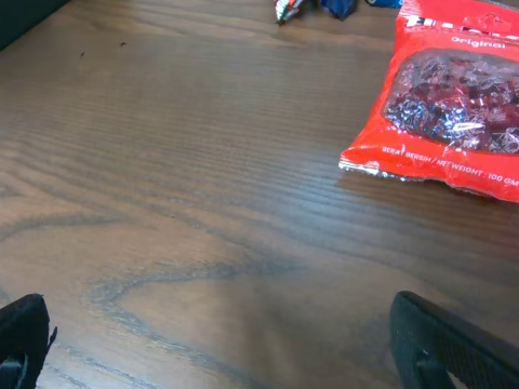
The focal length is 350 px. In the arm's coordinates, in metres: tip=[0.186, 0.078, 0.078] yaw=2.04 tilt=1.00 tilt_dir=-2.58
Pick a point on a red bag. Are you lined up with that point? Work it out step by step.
Red bag: pixel (462, 130)
Spot straight below the gripper: (241, 362)
Offset right in the image ~ 0.122 m
Offset up in the image ~ 0.104 m
Image right, in the arm's axes = (cos(yaw), sin(yaw)) = (cos(2.04), sin(2.04)) = (-0.452, 0.892)
Image up, in the arm's axes = (-sin(yaw), cos(yaw)) = (-0.892, -0.452)
Move = offset right * image right + offset up * image up = 0.122 * (-0.452, 0.892) + 0.104 * (-0.892, -0.452) = (-0.148, 0.062) m
Target = tip + move = (0.186, 0.078) + (-0.148, 0.062) = (0.038, 0.140) m
Distance to move = sqrt((-0.148)**2 + 0.062**2) = 0.160 m
Lined up (within 0.02 m)? 0.160 >= 0.02, so no
